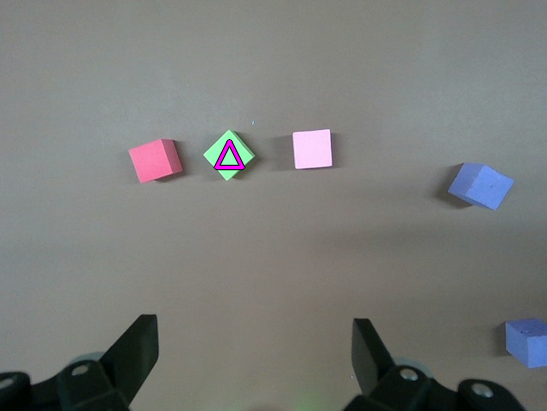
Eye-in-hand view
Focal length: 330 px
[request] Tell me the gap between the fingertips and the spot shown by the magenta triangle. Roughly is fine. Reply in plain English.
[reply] Roughly 43 centimetres.
